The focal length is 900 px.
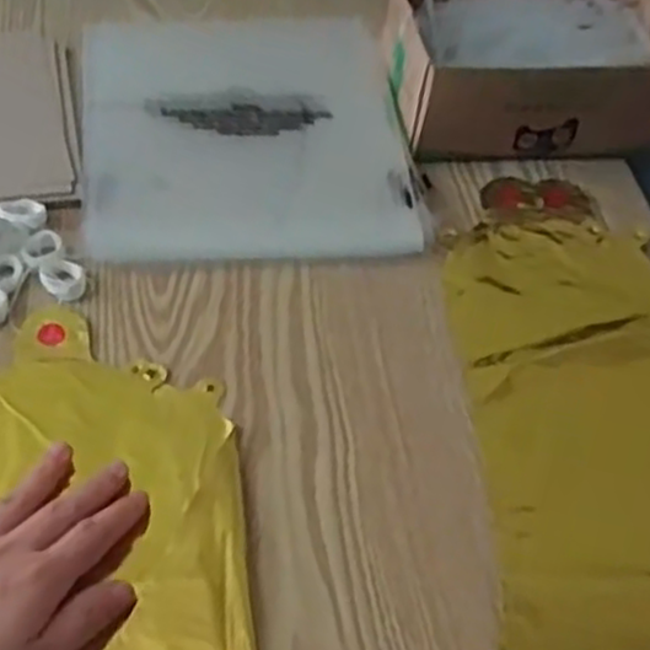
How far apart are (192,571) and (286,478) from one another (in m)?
0.072

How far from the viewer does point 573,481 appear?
1.556 feet

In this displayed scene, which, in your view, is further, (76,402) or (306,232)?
(306,232)

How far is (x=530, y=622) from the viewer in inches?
16.56

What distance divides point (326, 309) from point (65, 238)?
0.539ft

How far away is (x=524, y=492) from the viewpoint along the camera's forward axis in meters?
0.468

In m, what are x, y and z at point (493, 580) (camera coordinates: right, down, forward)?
(0.080, 0.122, 0.430)

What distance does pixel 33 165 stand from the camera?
64.9cm

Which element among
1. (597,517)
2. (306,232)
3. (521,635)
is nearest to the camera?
(521,635)

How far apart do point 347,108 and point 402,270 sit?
0.480 ft

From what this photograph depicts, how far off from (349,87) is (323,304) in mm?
195

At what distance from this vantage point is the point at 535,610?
0.425 m

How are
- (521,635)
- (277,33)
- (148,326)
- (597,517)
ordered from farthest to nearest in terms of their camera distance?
(277,33) → (148,326) → (597,517) → (521,635)

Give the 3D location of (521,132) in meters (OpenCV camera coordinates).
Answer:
(0.128, -0.126, 0.623)

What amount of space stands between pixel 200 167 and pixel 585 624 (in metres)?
0.362

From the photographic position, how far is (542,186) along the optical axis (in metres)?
0.624

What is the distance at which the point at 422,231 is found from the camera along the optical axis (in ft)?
1.889

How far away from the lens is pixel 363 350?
52.0 centimetres

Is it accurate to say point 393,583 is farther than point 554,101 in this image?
No

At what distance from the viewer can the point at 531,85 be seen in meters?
0.604

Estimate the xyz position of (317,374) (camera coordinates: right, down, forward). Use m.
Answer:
(-0.004, 0.028, 0.505)

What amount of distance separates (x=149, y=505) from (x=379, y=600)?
0.120 meters

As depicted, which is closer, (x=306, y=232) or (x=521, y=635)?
(x=521, y=635)
